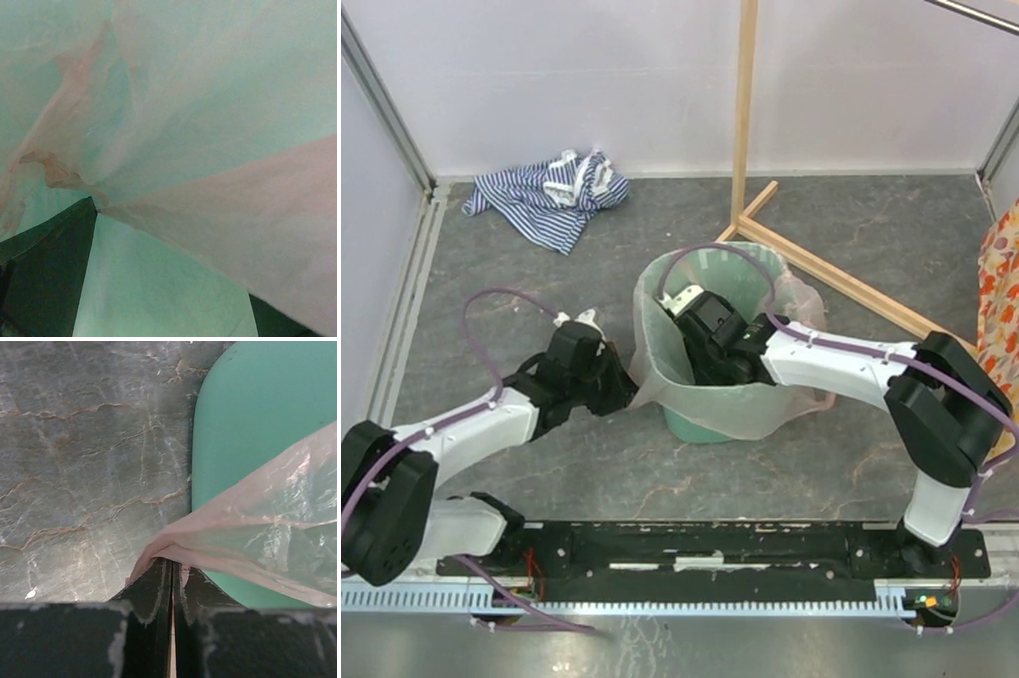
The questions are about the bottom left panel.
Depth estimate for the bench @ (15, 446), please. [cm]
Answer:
About 12.7 cm
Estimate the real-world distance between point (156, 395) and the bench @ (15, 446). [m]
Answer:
About 0.071 m
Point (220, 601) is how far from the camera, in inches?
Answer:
About 3.1 in
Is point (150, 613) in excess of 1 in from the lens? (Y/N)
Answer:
Y
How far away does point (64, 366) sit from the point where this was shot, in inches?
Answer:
About 5.0 in
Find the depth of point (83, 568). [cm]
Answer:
About 16.3 cm
